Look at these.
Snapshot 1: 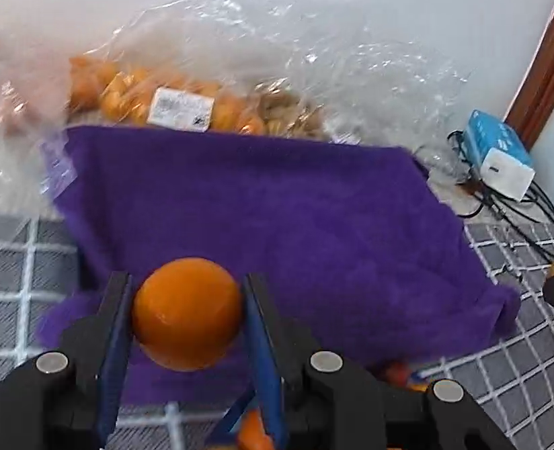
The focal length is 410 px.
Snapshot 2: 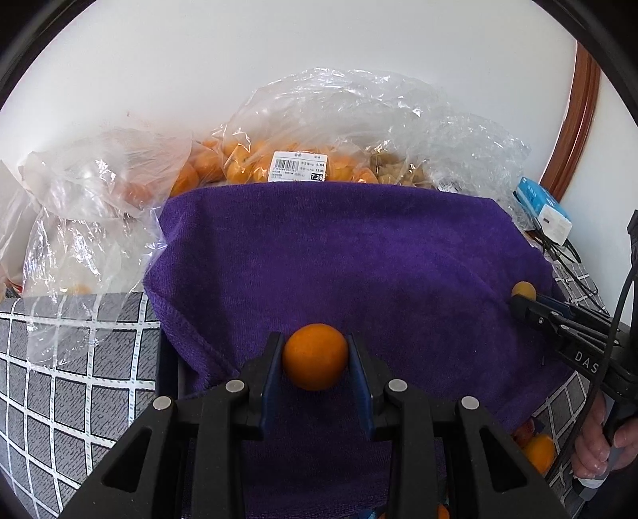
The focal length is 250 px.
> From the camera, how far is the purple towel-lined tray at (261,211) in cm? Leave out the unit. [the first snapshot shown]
34.3
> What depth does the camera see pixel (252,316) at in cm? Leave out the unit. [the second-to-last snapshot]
10.5
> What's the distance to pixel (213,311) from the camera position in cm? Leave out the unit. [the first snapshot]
10.2
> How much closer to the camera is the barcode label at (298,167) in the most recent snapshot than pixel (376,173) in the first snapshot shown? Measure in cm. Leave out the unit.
19.2
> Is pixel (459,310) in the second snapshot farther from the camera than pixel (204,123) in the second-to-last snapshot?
No.
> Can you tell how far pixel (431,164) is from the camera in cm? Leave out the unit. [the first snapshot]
50.2
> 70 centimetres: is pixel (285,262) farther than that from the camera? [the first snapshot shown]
No.
